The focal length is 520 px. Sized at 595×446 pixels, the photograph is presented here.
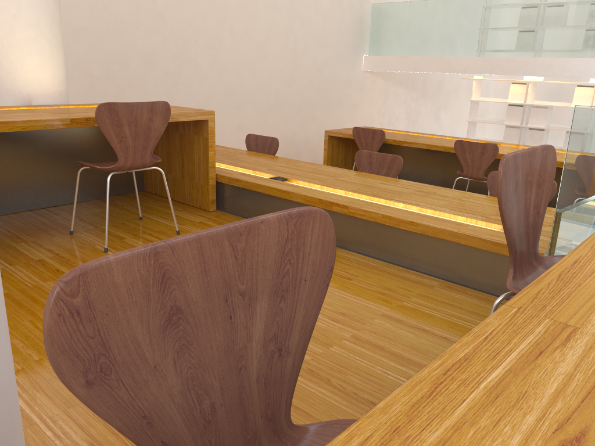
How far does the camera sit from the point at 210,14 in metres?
5.82

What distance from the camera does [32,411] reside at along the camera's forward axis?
1.32m

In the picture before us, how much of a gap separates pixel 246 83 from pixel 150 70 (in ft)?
4.46

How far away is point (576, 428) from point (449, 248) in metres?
1.86

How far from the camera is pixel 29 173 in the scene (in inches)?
119

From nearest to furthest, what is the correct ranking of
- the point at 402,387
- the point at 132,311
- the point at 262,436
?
the point at 402,387 → the point at 132,311 → the point at 262,436

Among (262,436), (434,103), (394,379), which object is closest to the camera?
(262,436)

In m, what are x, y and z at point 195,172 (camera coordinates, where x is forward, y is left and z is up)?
(3.18, 0.63, 0.31)

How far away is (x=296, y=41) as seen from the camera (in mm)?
6923

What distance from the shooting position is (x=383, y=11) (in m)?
7.83

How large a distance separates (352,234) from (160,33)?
12.9ft

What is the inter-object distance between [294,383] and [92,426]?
83cm

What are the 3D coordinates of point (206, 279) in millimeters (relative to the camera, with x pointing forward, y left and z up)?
(568, 100, -62)

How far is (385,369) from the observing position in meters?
1.56

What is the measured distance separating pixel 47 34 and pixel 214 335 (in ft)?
9.89

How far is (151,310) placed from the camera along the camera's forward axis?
1.68 ft

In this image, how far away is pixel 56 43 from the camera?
120 inches

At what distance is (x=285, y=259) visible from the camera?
0.65 m

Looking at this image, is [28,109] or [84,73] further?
[84,73]

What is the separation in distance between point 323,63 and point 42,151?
16.8ft

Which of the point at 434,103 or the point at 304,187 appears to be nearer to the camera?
the point at 304,187

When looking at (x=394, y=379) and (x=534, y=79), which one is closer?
(x=394, y=379)

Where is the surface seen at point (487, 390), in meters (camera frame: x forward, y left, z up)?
(0.44, -0.16, -0.14)
